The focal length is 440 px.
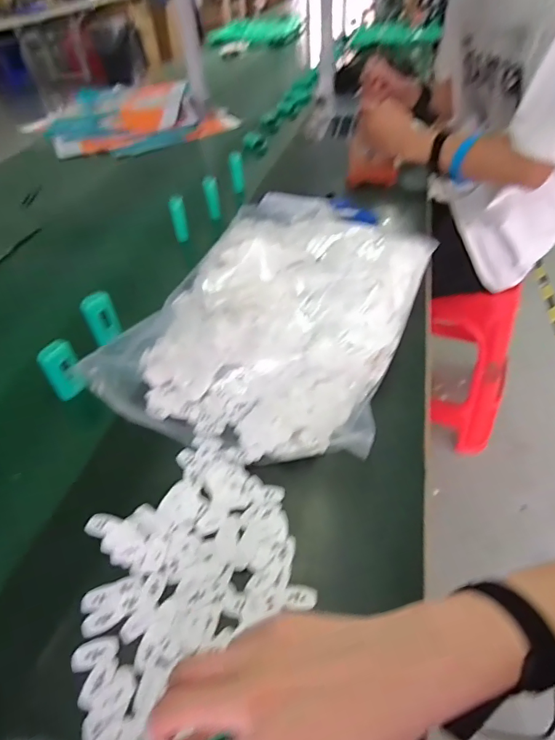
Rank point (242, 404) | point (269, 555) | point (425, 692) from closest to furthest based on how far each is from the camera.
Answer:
point (425, 692), point (269, 555), point (242, 404)

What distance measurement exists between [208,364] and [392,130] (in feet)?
2.313

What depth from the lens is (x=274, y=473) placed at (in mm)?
440

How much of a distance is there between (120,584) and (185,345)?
289 millimetres

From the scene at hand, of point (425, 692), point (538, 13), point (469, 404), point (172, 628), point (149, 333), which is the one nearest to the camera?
point (425, 692)

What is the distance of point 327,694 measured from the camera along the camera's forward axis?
0.197m

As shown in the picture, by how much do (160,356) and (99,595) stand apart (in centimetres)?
28.4

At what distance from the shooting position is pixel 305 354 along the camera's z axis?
1.667 ft

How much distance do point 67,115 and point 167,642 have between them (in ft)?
5.458

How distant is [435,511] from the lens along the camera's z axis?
1231mm

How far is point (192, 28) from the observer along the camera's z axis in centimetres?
141.9

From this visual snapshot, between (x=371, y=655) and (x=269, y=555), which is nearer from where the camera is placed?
(x=371, y=655)

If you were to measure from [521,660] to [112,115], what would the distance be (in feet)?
5.505

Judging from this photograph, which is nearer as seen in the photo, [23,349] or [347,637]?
[347,637]

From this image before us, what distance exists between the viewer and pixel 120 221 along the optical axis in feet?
3.251

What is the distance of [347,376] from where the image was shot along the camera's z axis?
0.481 meters

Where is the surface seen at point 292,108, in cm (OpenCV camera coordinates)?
(4.6, -77.5, 138.8)

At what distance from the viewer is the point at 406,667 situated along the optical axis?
0.209m

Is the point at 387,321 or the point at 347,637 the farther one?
the point at 387,321

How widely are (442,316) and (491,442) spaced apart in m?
0.472

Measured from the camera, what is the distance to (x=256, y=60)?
2121mm

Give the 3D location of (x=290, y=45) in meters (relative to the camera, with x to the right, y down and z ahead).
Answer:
(0.061, -1.495, 2.180)

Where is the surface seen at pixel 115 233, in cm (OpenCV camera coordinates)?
(-34.9, -29.2, 98.8)
